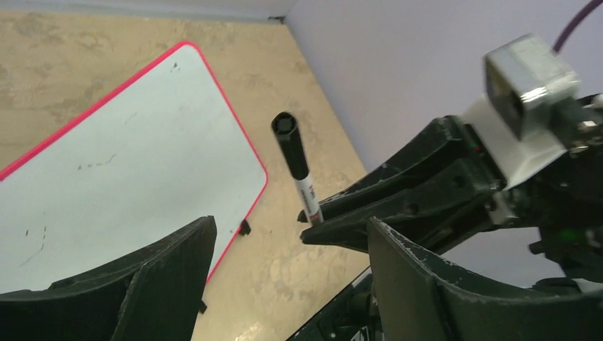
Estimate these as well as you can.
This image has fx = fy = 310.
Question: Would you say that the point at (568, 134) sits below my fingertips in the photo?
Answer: No.

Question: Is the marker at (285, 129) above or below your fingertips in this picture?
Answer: The marker at (285, 129) appears above the fingertips in the picture.

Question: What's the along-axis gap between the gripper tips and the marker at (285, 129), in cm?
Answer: Still 2.5 cm.

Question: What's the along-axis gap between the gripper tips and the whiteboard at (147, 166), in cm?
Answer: Still 18.5 cm.

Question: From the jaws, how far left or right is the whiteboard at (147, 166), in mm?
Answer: 194 mm left or so.

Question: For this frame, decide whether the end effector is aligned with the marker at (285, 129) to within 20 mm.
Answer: No.

